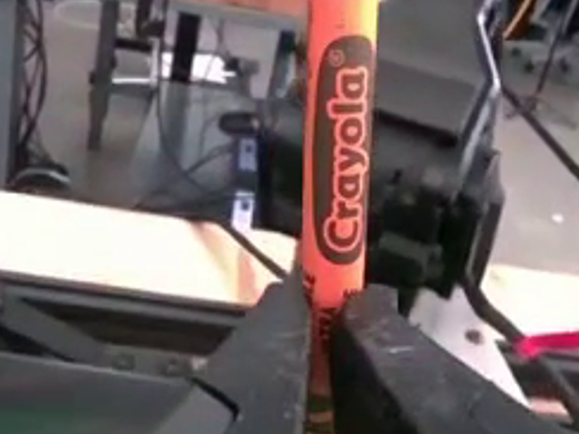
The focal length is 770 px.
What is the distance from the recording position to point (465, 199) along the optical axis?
0.264 metres

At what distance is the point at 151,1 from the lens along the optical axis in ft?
4.074

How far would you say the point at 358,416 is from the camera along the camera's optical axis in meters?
0.090

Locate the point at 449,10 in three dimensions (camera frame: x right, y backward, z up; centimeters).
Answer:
(5.8, -28.5, 7.6)

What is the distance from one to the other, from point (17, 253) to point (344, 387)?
0.336 m

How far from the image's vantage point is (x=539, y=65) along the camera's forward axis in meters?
4.150

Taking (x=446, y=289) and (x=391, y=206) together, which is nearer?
(x=391, y=206)

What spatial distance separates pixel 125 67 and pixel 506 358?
2570 millimetres

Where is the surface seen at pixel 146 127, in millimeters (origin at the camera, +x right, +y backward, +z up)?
(-463, -2484, 290)

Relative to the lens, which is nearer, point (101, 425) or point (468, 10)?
point (101, 425)

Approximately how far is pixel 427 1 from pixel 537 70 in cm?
409.8

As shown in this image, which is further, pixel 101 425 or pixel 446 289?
pixel 446 289

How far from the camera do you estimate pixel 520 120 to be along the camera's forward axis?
3593mm

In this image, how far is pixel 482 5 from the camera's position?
28.9 cm

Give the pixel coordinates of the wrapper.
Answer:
[322, 320]

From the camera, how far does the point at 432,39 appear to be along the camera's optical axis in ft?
0.898

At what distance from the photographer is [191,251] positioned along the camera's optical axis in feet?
1.432
